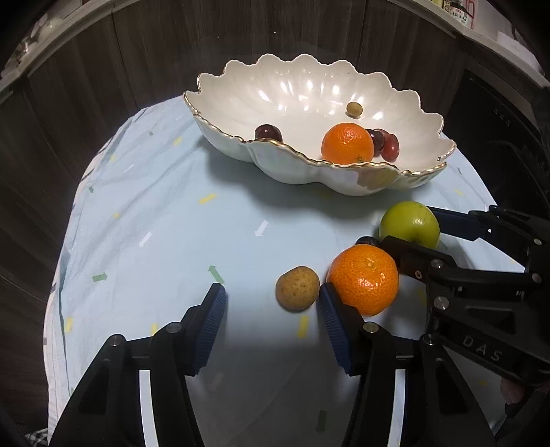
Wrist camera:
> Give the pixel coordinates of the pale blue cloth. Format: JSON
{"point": [165, 234]}
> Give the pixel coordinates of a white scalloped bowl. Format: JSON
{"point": [220, 113]}
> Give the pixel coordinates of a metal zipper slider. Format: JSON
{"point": null}
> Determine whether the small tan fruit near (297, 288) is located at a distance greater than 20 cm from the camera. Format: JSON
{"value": false}
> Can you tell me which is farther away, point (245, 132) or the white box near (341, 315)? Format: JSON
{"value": null}
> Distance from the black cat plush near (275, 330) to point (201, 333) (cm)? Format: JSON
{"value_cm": null}
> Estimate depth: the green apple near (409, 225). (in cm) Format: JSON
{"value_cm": 11.7}
